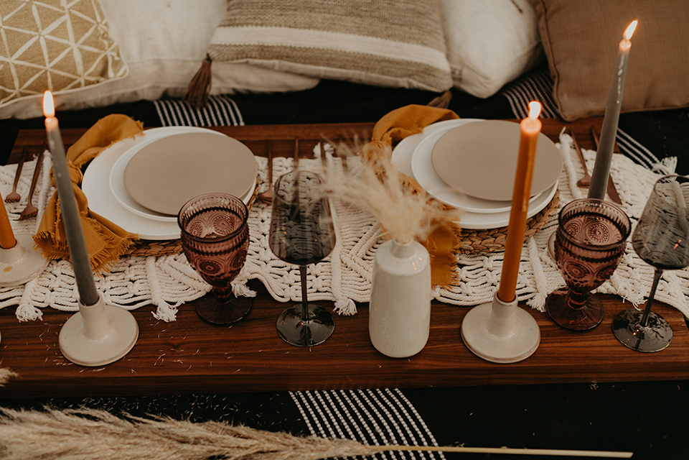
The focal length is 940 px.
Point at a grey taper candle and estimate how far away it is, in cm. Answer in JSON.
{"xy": [69, 208], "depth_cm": 105.5}
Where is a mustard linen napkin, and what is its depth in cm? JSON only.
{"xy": [396, 133], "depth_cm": 147.6}
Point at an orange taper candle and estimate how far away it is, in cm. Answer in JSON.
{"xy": [519, 203], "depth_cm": 105.3}
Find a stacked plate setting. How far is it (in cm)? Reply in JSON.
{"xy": [476, 167], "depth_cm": 137.3}
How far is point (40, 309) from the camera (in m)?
1.239
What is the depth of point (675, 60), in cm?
170.9
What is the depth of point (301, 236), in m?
1.126
